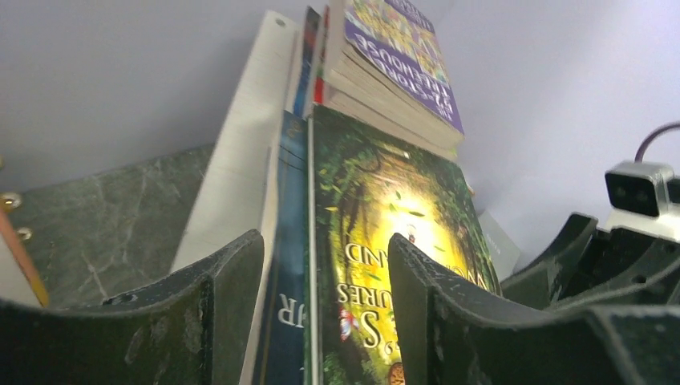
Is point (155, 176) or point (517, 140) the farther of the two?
point (517, 140)

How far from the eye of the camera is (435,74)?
0.324 metres

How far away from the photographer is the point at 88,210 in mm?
524

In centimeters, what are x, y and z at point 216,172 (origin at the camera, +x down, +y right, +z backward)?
(-1.6, -9.2, -25.7)

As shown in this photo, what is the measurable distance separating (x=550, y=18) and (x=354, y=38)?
28.51 inches

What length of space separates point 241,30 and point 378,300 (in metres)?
0.492

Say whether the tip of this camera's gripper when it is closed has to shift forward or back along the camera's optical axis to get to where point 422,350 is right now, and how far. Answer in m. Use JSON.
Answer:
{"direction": "back", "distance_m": 0.064}

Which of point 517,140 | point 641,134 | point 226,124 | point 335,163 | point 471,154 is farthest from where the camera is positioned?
point 471,154

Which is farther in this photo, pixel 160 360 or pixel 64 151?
pixel 64 151

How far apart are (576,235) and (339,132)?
0.236 meters

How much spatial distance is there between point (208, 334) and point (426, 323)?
0.053 m

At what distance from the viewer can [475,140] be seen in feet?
3.135

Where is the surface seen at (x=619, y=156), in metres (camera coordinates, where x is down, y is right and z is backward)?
(-0.083, 0.618, -0.754)

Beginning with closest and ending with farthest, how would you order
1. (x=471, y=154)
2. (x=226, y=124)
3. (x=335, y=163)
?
(x=335, y=163) < (x=226, y=124) < (x=471, y=154)

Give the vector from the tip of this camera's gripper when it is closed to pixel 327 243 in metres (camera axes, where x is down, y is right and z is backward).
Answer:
(0.008, 0.000, -0.032)

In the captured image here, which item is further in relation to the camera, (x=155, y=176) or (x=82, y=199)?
(x=155, y=176)

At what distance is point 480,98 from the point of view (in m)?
0.908

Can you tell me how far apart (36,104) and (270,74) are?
303 mm

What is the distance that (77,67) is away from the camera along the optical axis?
409mm

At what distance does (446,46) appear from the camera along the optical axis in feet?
3.015

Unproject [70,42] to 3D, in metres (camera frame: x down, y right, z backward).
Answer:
(-0.170, -0.299, -0.380)

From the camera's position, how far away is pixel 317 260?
172 mm

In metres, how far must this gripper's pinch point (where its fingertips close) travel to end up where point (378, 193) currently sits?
0.086

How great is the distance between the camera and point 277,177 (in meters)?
0.196

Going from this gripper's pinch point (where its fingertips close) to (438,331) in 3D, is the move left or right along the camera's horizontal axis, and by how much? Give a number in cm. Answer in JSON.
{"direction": "right", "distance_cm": 2.7}

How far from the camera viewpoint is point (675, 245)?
25.3 centimetres

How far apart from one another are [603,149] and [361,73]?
0.778 metres
